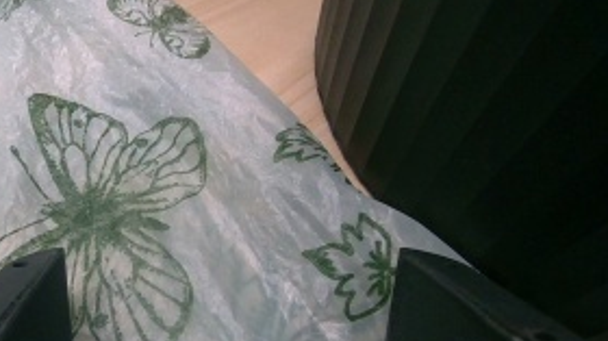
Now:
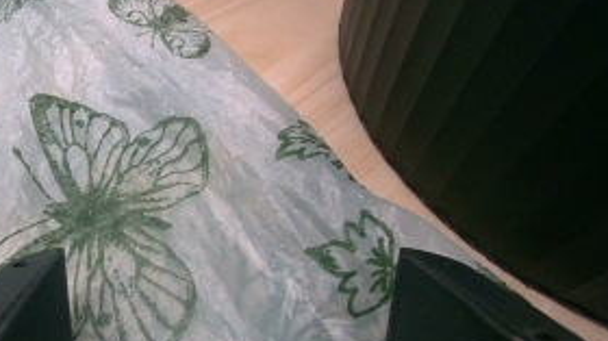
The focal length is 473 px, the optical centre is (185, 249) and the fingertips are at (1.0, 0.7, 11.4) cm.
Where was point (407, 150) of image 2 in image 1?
[379, 167]
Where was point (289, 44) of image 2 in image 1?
[265, 57]
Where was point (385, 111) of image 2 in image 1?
[359, 127]
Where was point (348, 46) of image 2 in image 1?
[323, 58]
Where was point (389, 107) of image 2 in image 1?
[363, 124]
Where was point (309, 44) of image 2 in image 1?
[285, 57]
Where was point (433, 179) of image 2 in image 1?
[405, 197]
